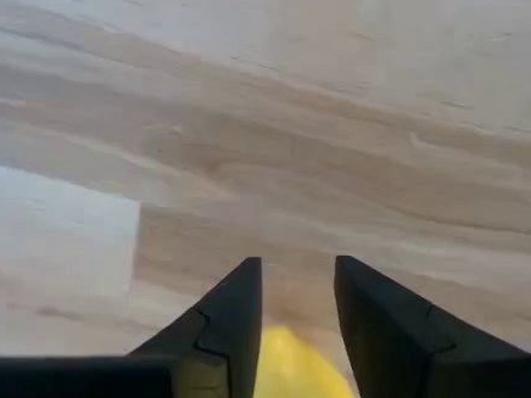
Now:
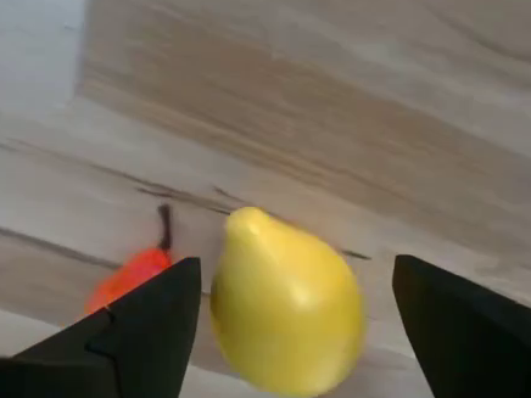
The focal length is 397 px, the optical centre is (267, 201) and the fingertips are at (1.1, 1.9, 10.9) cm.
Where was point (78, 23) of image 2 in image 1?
[132, 234]
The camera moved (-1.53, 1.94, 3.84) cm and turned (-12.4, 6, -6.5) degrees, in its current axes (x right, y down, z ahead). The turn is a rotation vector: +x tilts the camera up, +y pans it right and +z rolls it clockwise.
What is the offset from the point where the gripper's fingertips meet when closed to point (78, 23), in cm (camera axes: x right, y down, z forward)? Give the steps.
Same point in image 1: (132, 234)
Lens distortion: small
Without the rotation = (132, 234) rotated by (12.4, -6, 6.5) degrees = (84, 128)
Parallax in y = 128 - 23 = 105 px
Pixels from centre = 128 - 201 = -73 px
Depth = (focal length * move down - pixels from centre * move ahead) / parallax = (397 * 1.94 - (-73) * 3.84) / 105 = (770.18 - (-280.32)) / 105 = 1050.5 / 105 = 10.0 cm
Right of the camera = (x - centre x) * depth / focal length = (78 - 267) * 10.0 / 397 = -4.8 cm
Down from the camera = (y - centre y) * depth / focal length = (23 - 201) * 10.0 / 397 = -4.5 cm
From the fingertips = (right, down, depth) - fingertips = (-4.8, -4.5, 10.0) - (1.1, 1.9, 10.9) = (-5.9, -6.4, -0.9) cm
Would closing now pinch that exact spot? no
